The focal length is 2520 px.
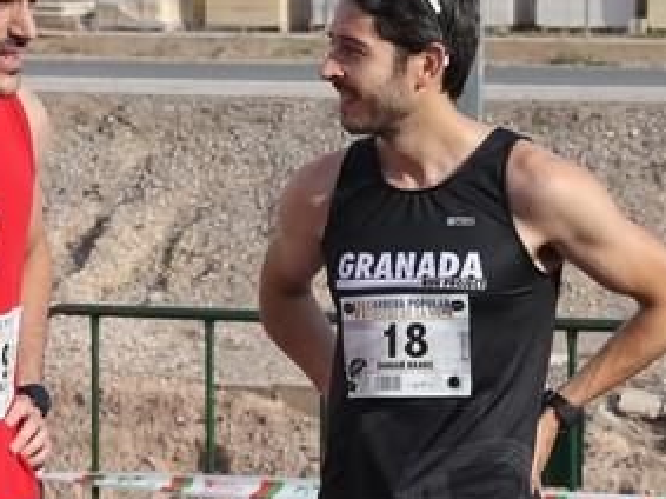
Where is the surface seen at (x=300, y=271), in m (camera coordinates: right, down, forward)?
(-0.06, 0.04, 4.86)

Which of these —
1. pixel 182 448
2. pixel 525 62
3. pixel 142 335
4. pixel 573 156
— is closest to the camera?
pixel 182 448

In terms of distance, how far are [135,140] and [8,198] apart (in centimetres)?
1299

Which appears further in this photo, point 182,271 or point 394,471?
point 182,271

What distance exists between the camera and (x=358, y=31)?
4.54 m

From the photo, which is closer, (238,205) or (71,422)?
(71,422)

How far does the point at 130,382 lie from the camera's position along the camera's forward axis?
1176 cm

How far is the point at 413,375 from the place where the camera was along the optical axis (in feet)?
14.9

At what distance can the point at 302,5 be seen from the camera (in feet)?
109

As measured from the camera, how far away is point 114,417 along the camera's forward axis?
11.5 meters

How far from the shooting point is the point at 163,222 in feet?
52.3

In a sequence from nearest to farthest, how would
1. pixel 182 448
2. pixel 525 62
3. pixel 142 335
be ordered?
pixel 182 448, pixel 142 335, pixel 525 62

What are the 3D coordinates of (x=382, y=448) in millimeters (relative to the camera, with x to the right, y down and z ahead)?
(90, 360, 4558)

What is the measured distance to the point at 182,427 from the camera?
37.5 feet

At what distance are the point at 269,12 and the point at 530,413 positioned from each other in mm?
28089

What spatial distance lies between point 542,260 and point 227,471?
665 cm

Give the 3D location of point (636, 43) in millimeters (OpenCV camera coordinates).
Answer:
(3351, -2273, 27726)

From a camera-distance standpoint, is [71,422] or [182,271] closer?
[71,422]

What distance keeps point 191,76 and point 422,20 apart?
18.5 m

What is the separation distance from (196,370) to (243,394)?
3.17 feet

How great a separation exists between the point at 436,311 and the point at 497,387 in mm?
185

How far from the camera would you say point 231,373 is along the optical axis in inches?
485

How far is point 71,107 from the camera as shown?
60.3ft
